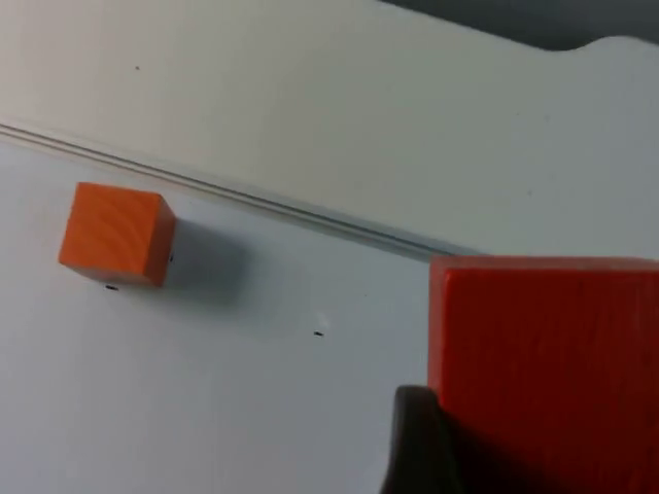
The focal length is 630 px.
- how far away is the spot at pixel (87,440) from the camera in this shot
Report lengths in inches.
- That's 15.5 inches.
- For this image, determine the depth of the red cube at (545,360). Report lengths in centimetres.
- 10.2 centimetres, roughly.
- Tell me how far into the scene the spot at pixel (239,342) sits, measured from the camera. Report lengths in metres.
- 0.404 metres or so.
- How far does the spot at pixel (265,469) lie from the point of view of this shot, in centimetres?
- Estimated at 39.2 centimetres.
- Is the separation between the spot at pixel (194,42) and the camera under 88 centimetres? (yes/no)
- Yes.
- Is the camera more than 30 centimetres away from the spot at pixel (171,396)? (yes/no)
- Yes.
